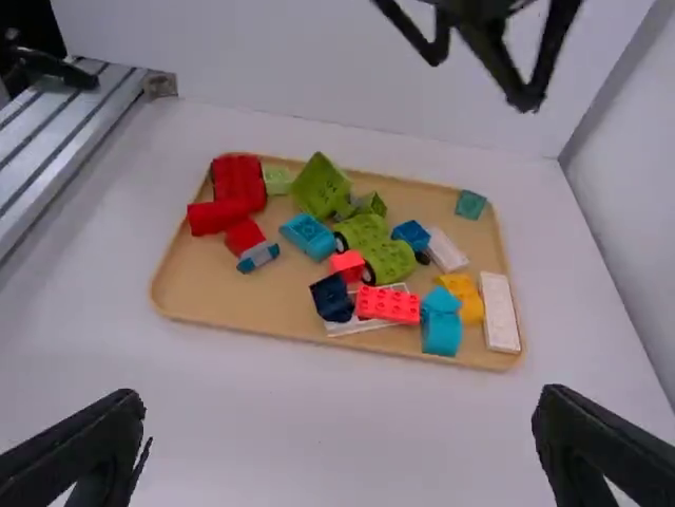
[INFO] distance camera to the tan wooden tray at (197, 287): 0.419 m
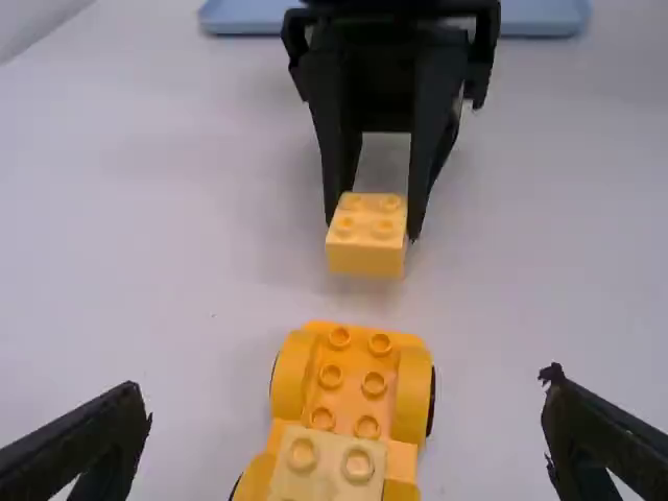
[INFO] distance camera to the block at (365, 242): 0.165 m
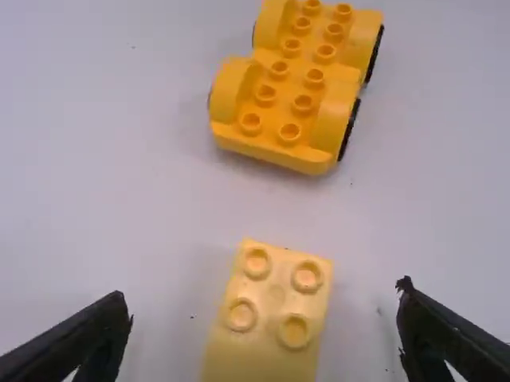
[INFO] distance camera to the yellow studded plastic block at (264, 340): 0.083 m
